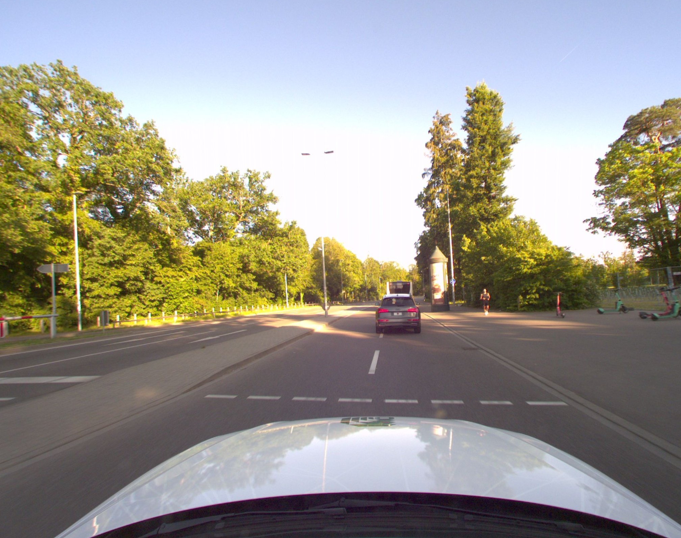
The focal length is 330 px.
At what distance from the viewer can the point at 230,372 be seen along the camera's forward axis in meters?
7.00

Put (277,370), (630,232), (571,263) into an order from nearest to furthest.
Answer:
(277,370)
(571,263)
(630,232)

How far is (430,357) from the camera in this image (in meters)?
8.04

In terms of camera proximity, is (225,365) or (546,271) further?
(546,271)

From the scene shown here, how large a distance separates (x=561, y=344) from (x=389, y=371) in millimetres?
5531

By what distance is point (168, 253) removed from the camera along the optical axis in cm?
3845

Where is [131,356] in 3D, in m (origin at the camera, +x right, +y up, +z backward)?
(-6.17, -2.59, -10.06)

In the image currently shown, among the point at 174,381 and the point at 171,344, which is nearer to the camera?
the point at 174,381

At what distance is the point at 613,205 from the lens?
121ft

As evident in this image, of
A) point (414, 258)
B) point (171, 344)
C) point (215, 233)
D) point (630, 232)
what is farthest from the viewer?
point (414, 258)

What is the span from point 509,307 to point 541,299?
1.90 metres

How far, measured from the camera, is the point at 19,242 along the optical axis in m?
20.1

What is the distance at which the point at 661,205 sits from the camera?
35761mm

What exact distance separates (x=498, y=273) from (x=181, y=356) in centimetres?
2007

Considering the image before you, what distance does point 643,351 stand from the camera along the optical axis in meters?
6.97

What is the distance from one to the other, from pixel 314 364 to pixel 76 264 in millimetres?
26263

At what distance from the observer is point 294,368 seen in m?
7.24

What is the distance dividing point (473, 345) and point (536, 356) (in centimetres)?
257

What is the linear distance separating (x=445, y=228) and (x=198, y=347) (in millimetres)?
39315

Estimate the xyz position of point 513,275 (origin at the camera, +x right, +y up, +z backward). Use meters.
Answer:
(11.41, -0.41, -20.86)

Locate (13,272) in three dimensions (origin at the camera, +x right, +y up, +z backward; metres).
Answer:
(-22.39, -0.32, -24.26)

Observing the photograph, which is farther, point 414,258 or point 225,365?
point 414,258

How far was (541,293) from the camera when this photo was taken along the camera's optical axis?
19.3m
